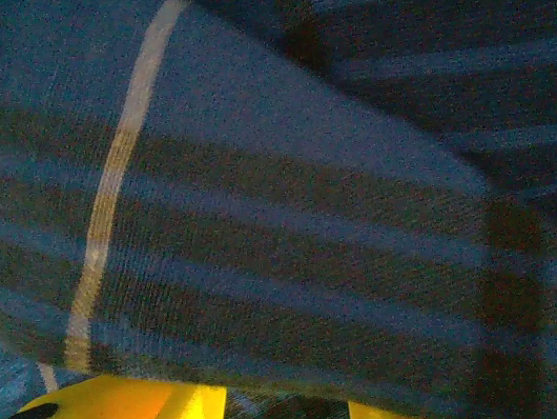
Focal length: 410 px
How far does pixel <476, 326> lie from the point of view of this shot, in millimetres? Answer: Its depth is about 60 millimetres.
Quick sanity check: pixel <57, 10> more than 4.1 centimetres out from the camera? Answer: Yep.
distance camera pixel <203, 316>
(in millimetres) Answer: 61 millimetres or so.
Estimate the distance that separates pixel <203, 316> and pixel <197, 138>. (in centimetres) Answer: Approximately 2.6 centimetres.
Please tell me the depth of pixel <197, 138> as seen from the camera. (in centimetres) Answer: About 6.0 centimetres from the camera.
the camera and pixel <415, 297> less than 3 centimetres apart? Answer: Nope.
